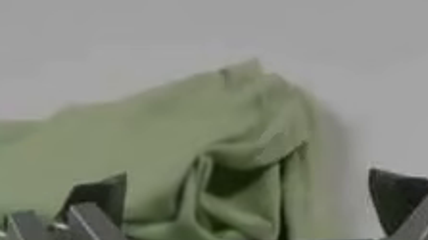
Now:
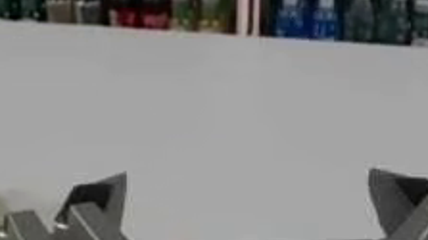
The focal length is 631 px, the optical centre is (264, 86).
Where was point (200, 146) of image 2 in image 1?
[124, 34]
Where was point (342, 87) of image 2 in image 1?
out of view
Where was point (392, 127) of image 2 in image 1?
[311, 9]
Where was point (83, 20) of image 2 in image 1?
out of view
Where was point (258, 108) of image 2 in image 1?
out of view
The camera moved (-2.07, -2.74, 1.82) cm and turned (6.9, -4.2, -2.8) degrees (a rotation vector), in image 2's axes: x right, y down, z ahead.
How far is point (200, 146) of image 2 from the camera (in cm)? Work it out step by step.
Same point in image 1: (124, 34)
Lens distortion: small
With the camera's turn undone = (124, 34) rotated by (-6.9, 4.2, 2.8) degrees = (173, 105)
Disparity in y = 105 − 146 = -41 px
Pixels from centre = 105 − 86 = 19 px
Depth = (focal length × move down − pixels from centre × move ahead) ÷ disparity = (631 × (-2.74) − 19 × 1.82) ÷ (-41) = (-1728.94 − 34.58) ÷ (-41) = -1763.52 ÷ (-41) = 43.0 cm
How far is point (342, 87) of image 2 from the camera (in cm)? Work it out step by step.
Same point in image 1: out of view, so can't triangulate
Estimated depth ≈ 50.8 cm
